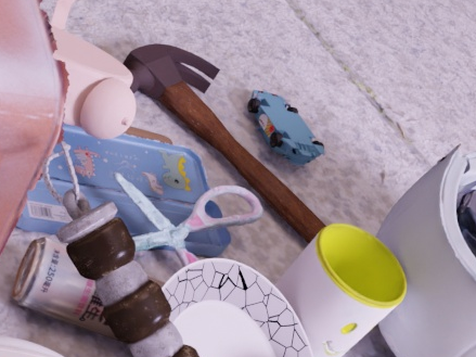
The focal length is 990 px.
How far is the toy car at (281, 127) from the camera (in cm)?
101.7
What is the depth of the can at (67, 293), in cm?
73.8
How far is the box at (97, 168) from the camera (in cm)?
85.3
